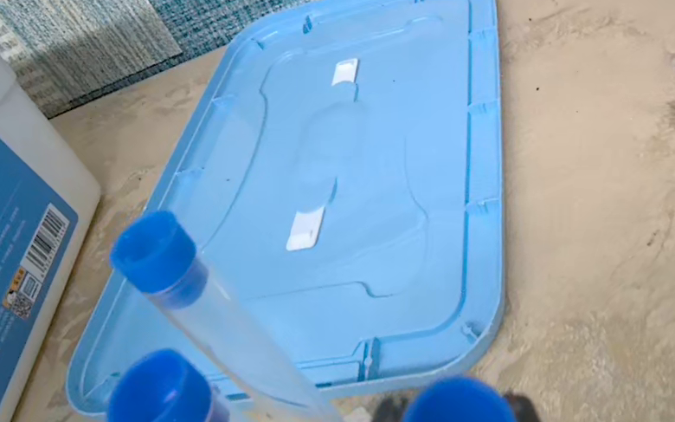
How far away does point (8, 191) sit from the point where this was shot?
0.409 metres

Pick the farther one: point (469, 68) or point (607, 133).
point (469, 68)

does point (594, 200) sit further than 0.6 metres away from the lens
Return a boolean.
false

Find which of point (481, 190) and point (490, 421) lies farther from the camera.
point (481, 190)

What's the range from the camera to point (333, 325)?
0.316 metres

Please compute the straight-line distance between point (594, 200) and point (8, 191).
0.351 metres

